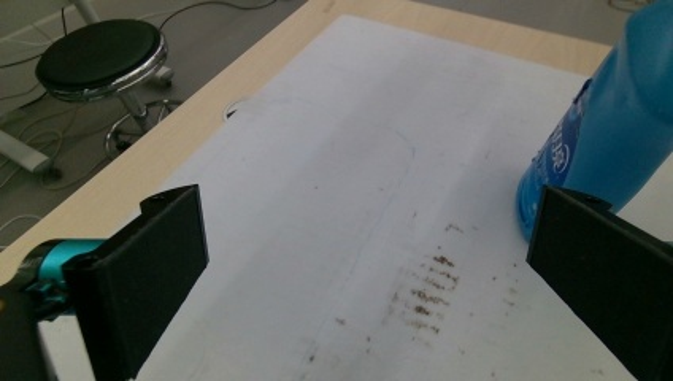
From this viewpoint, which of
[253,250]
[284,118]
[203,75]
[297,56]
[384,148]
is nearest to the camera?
[253,250]

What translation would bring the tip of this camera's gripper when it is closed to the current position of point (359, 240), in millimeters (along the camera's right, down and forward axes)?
(10, 35, 176)

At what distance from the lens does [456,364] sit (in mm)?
232

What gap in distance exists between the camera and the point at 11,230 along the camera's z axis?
3.581 feet

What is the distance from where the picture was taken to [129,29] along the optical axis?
946mm

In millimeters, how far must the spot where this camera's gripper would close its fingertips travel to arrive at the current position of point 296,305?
170

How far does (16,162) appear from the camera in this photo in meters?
1.217

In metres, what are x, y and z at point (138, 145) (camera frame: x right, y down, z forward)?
(-0.226, -0.052, 0.392)

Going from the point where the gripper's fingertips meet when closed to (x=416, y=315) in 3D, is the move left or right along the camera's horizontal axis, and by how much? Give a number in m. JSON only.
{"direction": "right", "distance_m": 0.049}

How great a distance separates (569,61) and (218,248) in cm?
47.8

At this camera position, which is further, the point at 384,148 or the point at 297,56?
the point at 297,56

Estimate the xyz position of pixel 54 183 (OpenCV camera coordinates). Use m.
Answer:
(-0.990, -0.024, 1.199)

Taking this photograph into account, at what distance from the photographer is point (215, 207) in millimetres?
314

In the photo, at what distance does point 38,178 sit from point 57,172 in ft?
0.201

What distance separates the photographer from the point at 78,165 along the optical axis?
1.245 m

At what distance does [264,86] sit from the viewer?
1.371 ft

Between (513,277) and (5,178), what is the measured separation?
163.1 cm

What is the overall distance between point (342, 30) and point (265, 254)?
0.351 metres

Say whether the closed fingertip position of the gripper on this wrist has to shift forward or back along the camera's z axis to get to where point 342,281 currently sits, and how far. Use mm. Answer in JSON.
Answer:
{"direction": "forward", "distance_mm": 155}

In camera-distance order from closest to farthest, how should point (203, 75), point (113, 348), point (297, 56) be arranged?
1. point (113, 348)
2. point (297, 56)
3. point (203, 75)

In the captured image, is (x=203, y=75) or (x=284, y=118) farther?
(x=203, y=75)

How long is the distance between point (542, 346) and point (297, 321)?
0.565ft

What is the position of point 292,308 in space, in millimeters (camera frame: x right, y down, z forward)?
(-33, 88, 257)

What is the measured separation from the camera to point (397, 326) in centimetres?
24.8

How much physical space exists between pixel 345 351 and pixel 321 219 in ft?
0.358

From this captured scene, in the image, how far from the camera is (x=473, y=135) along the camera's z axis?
1.175 feet
